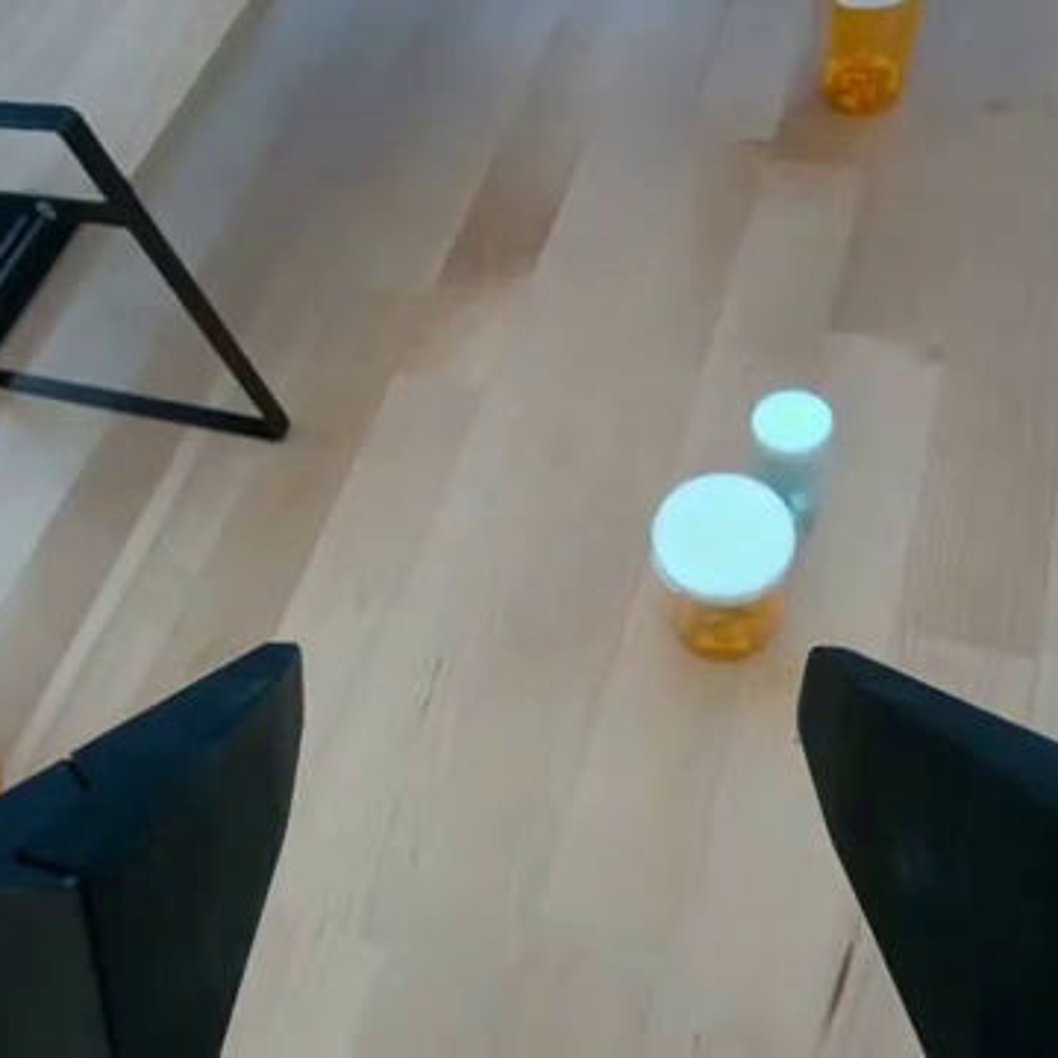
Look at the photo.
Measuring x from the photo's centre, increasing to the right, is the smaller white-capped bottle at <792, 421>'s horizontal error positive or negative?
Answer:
positive
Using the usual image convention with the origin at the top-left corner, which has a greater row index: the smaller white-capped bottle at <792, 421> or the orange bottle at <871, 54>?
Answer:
the smaller white-capped bottle
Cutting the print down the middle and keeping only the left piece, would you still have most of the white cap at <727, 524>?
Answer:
no
